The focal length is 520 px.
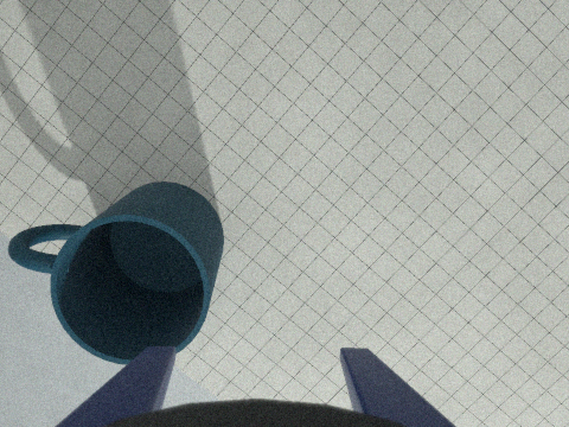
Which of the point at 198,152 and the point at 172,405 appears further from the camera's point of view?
the point at 172,405

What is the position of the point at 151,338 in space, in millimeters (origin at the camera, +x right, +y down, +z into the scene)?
(-72, 67, 278)

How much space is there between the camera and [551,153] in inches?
13.36

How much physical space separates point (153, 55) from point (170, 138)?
51 millimetres

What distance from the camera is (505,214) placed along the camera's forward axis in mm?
347

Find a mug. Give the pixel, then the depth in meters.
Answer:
[132, 271], 0.341 meters

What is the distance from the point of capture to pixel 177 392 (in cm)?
134.6

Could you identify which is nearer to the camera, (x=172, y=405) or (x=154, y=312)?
(x=154, y=312)

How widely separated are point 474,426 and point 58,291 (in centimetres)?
30.1

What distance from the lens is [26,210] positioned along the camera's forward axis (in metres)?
0.333

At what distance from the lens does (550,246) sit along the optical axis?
35.3cm

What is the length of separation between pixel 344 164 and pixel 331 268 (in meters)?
0.070

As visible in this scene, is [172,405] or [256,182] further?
[172,405]

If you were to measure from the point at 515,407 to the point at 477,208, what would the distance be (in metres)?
0.150

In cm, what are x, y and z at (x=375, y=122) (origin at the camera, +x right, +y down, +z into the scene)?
(5.6, -5.7, 33.0)

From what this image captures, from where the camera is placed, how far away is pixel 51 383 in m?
1.326

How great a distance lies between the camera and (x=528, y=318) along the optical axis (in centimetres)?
36.4

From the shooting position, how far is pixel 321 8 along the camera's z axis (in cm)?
31.4
